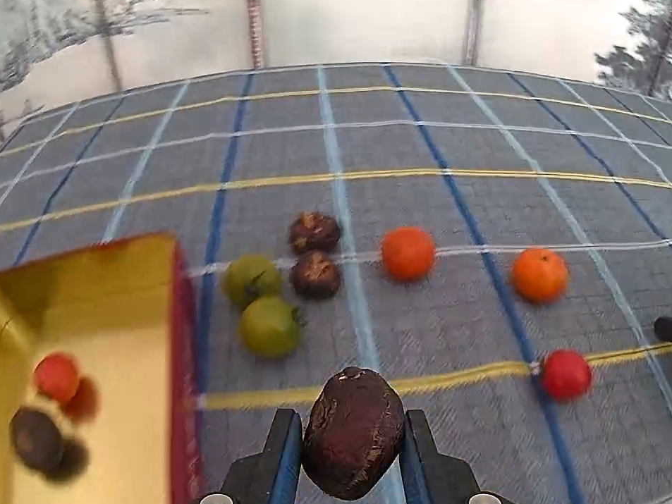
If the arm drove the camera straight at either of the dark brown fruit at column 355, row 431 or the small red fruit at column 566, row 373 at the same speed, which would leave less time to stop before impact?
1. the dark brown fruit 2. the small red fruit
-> 1.
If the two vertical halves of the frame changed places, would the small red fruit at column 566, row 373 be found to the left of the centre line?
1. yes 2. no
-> 1.
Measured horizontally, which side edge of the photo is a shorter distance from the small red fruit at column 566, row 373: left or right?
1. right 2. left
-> 1.
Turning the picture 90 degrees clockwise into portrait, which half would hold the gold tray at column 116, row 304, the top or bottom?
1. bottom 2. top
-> 2.
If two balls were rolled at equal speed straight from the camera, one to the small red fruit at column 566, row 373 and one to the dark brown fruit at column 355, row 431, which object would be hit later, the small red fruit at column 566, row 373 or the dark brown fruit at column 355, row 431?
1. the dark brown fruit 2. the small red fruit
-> 2.
